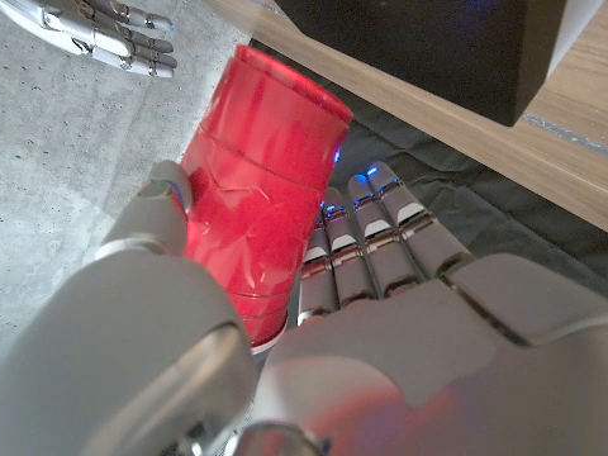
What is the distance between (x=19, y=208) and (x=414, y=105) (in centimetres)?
108.6

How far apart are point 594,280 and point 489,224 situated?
0.178 m

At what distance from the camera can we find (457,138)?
49.9cm

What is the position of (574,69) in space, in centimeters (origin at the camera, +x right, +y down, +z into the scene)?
(19.3, -10.4, 19.4)

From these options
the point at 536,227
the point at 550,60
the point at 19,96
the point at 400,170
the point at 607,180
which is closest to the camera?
the point at 550,60

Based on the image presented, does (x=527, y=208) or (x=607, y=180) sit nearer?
(x=607, y=180)

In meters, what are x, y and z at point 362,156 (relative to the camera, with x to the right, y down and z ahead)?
(0.146, -0.161, 0.692)

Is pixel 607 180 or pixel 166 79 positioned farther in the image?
pixel 166 79

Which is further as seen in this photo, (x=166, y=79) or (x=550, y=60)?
(x=166, y=79)

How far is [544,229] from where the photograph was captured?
494mm

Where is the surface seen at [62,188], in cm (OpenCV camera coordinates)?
(-73.2, -11.0, 90.1)

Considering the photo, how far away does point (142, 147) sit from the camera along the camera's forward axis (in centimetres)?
98.9

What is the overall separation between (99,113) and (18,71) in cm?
17.2

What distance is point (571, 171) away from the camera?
33.2 cm

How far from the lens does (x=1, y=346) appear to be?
3.399 feet

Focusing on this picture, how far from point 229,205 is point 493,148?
0.465 meters

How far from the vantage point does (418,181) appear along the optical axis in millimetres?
618

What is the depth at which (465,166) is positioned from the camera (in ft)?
1.863

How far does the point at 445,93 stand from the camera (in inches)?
5.62

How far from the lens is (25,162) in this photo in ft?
2.662

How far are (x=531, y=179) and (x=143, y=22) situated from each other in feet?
2.029

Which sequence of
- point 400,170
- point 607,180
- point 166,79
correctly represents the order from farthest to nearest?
1. point 166,79
2. point 400,170
3. point 607,180

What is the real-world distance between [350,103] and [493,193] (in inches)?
15.11
